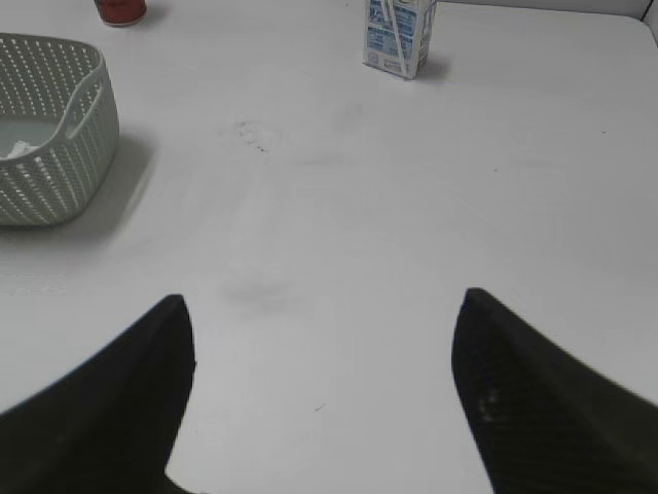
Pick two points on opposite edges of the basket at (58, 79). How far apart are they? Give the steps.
Real size ~ 16.1 cm
Opposite edges: (59, 39), (59, 222)
Size in the image = 222 - 39 = 183 px
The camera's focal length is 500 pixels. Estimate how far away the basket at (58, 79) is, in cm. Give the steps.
Depth = focal length * real size / size in the image = 500 * 16.1 / 183 = 44.0 cm
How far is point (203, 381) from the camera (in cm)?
32.9
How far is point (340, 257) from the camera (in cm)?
38.8
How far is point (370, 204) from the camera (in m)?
0.422
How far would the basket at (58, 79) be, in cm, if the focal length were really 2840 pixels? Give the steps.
Depth = focal length * real size / size in the image = 2840 * 16.1 / 183 = 249.9 cm
